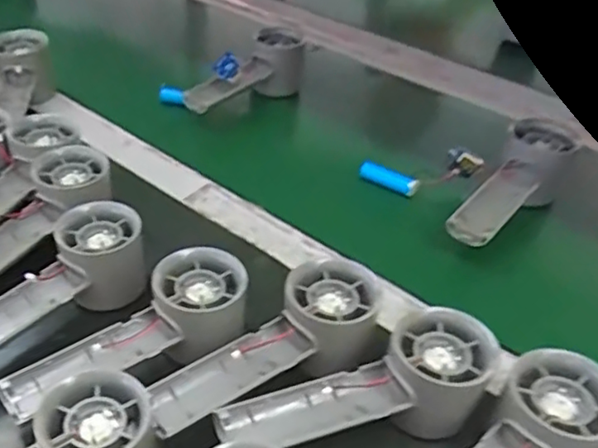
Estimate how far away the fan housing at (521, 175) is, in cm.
50.3
